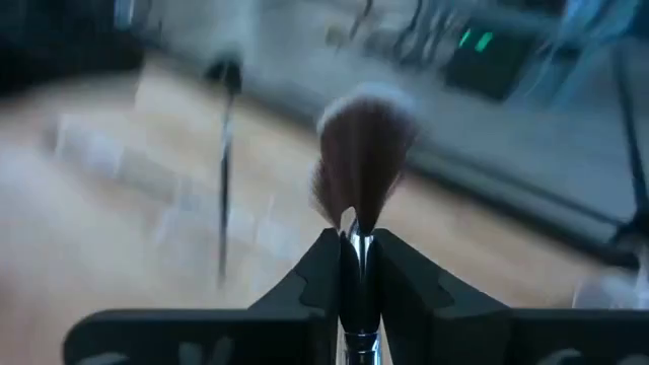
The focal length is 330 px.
Estimate depth: the fluffy-headed brush seen at (360, 163).
A: 0.097 m
B: 0.197 m
A
From the camera's point of view, is the silvery ferrule seen at (355, 248) or point (119, 332) farther away?
A: the silvery ferrule seen at (355, 248)
B: point (119, 332)
A
Work out how far point (541, 22) is from the camera's viewpoint.
A: 19.677 m
B: 2.250 m
C: 4.635 m
D: 9.550 m
B
how far away is point (298, 208) from the camera in this shot
A: 0.600 m
B: 0.337 m
C: 0.190 m
B
How far is point (77, 20) from me, looking through this camera?
A: 0.090 m
B: 0.048 m
C: 0.168 m
D: 0.316 m
C
Point (590, 143) — depth?
A: 12.859 m
B: 3.924 m
C: 2.168 m
D: 7.104 m
C
